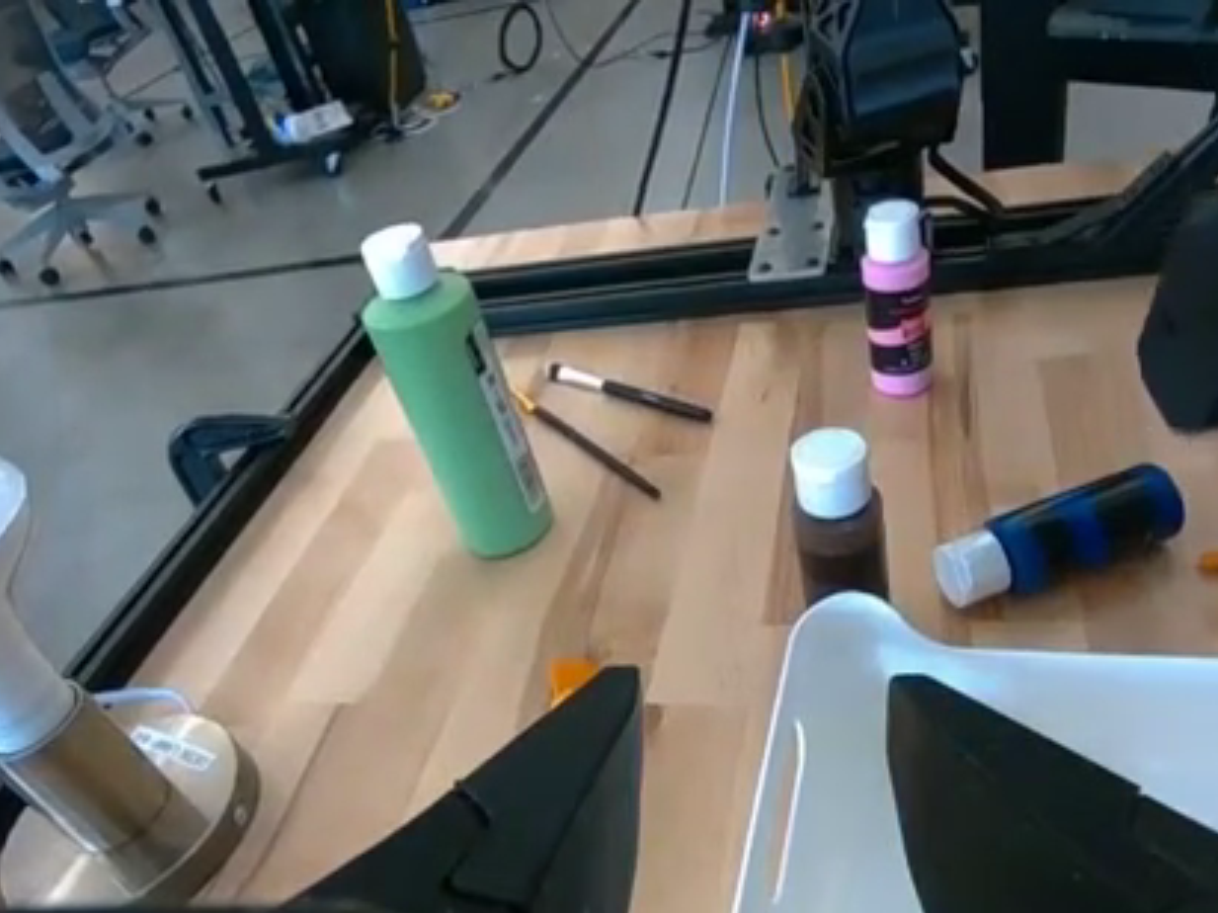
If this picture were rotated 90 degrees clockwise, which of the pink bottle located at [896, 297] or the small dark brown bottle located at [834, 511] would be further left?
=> the small dark brown bottle
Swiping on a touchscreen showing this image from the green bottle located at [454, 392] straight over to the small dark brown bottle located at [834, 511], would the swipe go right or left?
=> right
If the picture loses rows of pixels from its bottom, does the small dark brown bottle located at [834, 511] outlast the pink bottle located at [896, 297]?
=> no
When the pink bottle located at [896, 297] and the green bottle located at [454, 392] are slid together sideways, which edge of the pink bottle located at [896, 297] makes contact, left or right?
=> left
